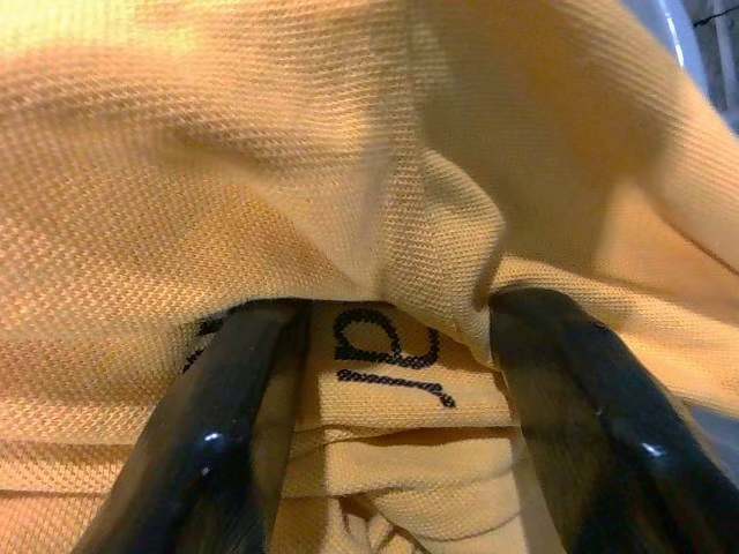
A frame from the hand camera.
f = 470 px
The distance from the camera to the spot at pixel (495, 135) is 0.081 m.
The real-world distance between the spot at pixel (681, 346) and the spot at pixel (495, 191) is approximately 0.061 m.
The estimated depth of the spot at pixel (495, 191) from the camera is 0.088 m.
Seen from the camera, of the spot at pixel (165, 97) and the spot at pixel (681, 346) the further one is the spot at pixel (681, 346).
